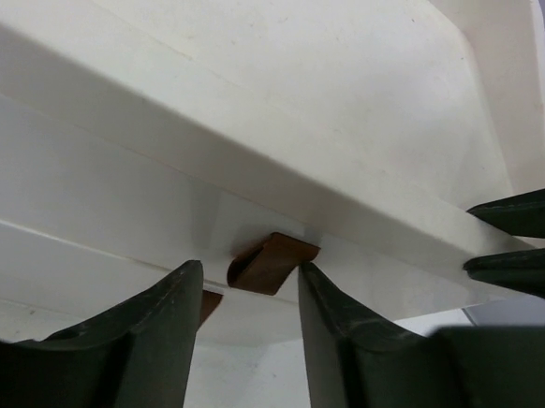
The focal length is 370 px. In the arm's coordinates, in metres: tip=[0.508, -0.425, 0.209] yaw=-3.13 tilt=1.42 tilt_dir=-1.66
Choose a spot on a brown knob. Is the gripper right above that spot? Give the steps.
Brown knob: at (272, 263)
Spot straight below the gripper: (248, 269)
Gap right in the picture ≈ 0.001 m
Gap up in the picture ≈ -0.003 m
Picture right, in the arm's axes = (cos(yaw), sin(yaw)) = (cos(-3.13), sin(-3.13)) = (-1.000, -0.012)
Picture up, in the arm's axes = (-sin(yaw), cos(yaw)) = (0.012, -1.000)
Move = gap right × picture right + gap up × picture up = 0.001 × (-1.000, -0.012) + (-0.003) × (0.012, -1.000) = (-0.001, 0.003) m
Goal = tip + move = (0.508, -0.425) + (-0.001, 0.003) = (0.507, -0.422) m
Length of the move = √((-0.001)² + 0.003²) = 0.003 m
Lined up (within 0.02 m)? 0.003 < 0.02, so yes
